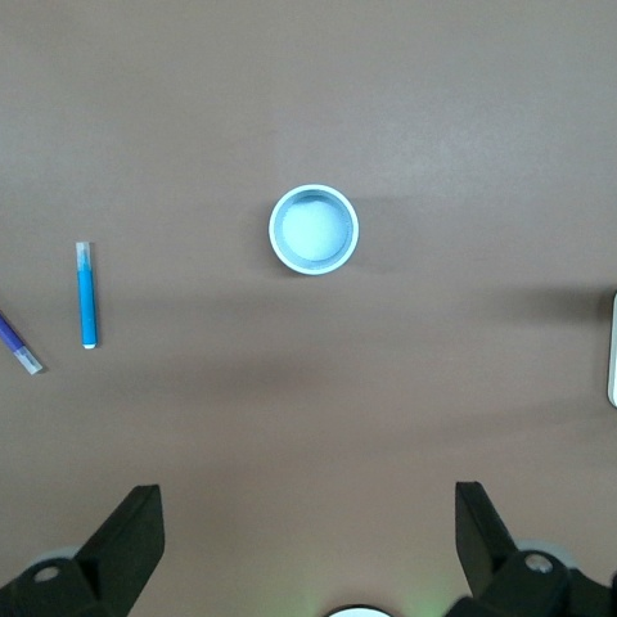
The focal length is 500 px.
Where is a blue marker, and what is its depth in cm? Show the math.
Location: (84, 247)
Edges: (82, 241), (90, 348)
Size in pixels = sqrt((90 - 82)^2 + (348 - 241)^2) = 107 px
Physical size ≈ 13.1 cm
Distance = focal length * physical size / size in pixels = 500 * 13.1 / 107 = 61.2 cm
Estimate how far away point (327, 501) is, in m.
0.662
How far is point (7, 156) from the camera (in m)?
0.582
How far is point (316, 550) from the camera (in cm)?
67.6
